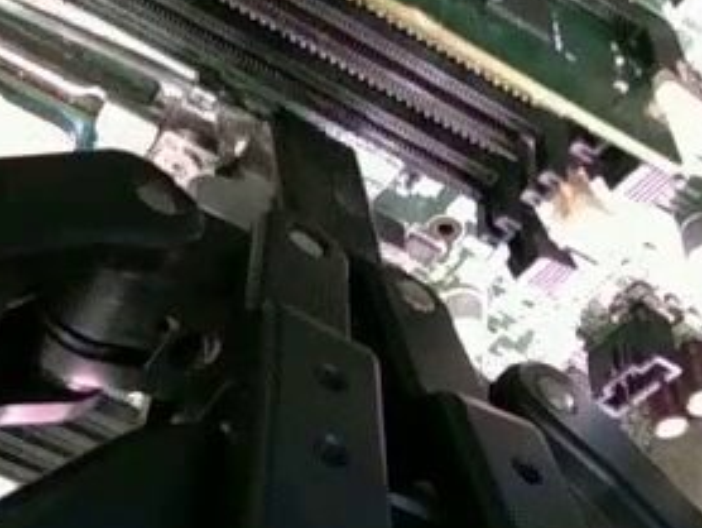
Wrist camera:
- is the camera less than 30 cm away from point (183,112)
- yes
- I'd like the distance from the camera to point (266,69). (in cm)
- 14.8 cm
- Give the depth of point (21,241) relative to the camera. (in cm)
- 9.4 cm
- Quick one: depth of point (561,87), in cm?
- 11.6 cm
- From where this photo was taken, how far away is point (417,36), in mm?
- 148 mm
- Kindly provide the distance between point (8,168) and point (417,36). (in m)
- 0.068 m
